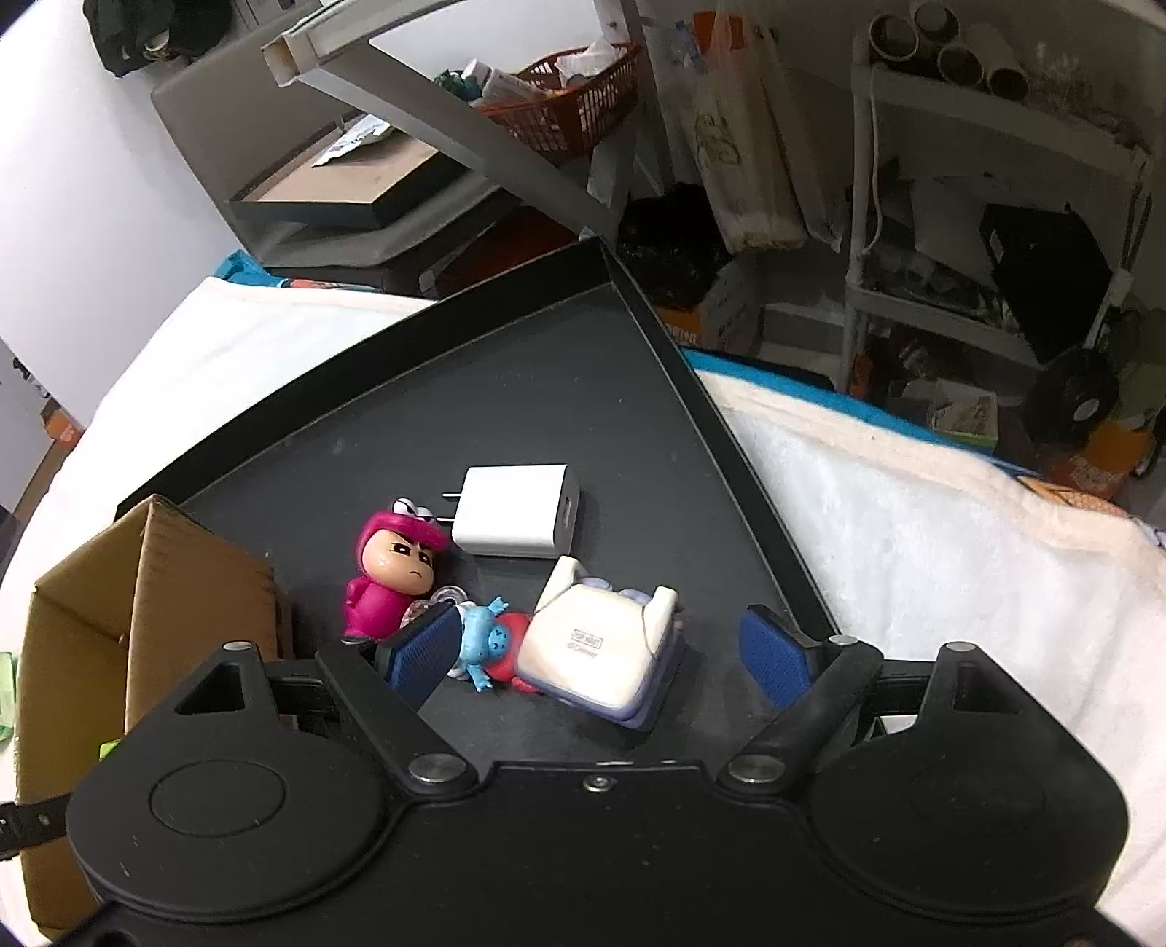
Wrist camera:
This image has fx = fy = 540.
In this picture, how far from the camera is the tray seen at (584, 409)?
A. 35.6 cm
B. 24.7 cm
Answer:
B.
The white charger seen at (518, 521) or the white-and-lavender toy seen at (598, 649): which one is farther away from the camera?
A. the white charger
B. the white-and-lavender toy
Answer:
A.
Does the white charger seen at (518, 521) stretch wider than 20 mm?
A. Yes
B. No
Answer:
A.
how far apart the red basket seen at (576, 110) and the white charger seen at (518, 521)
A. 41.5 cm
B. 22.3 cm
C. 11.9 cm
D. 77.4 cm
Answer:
A.
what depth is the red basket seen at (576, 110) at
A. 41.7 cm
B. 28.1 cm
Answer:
A.
